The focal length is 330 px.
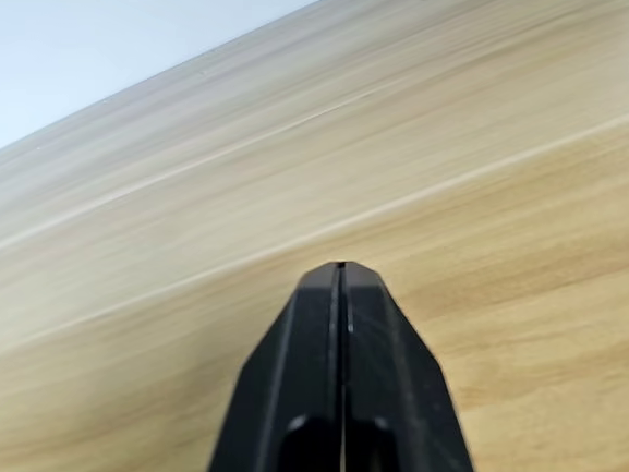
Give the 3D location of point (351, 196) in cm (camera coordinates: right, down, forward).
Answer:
(1.7, -1.8, 15.2)

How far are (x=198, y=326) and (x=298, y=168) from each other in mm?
101

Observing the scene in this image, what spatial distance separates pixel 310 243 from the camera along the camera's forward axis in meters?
0.139

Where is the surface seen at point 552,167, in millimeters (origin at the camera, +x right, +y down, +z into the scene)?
(89, -26, 127)

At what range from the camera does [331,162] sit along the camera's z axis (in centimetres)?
17.8

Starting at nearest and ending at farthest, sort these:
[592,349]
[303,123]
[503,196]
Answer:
[592,349] → [503,196] → [303,123]

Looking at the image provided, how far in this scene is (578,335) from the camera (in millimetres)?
86

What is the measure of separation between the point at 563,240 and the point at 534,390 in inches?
1.96

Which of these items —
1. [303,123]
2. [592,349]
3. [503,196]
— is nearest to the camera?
[592,349]

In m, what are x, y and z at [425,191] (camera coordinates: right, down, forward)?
(0.046, -0.018, 0.139)

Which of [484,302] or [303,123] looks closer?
[484,302]

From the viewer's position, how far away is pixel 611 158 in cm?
12.2

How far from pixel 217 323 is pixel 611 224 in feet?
0.445

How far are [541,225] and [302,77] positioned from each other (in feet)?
0.784

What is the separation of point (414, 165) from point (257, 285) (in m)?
0.089

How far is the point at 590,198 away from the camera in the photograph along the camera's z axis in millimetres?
113

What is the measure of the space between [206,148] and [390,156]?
0.149m

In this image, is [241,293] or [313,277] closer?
[313,277]

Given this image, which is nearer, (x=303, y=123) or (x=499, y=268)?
(x=499, y=268)

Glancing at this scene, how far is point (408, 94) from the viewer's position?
0.205m

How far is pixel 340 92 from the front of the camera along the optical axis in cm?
24.0

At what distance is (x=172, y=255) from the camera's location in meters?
0.164

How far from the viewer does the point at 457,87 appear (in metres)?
0.191
